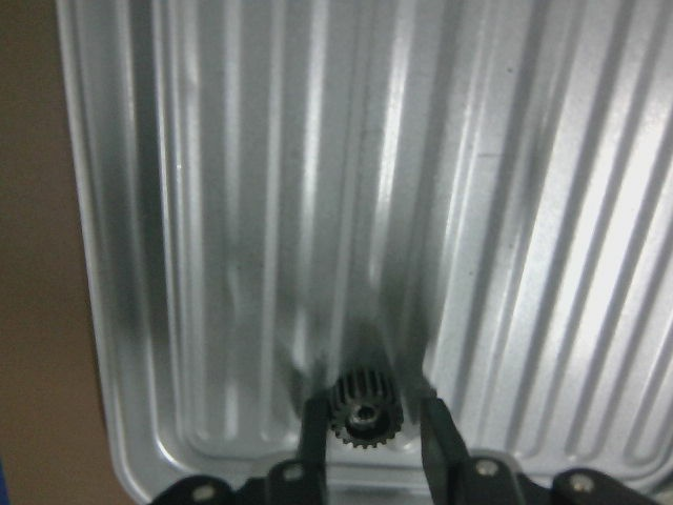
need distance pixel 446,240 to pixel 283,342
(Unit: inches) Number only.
2
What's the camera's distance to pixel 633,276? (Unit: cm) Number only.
14
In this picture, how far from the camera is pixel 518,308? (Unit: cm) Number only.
14
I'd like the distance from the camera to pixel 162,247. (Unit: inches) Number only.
5
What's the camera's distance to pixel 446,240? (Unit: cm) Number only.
14
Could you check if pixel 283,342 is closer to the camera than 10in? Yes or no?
yes
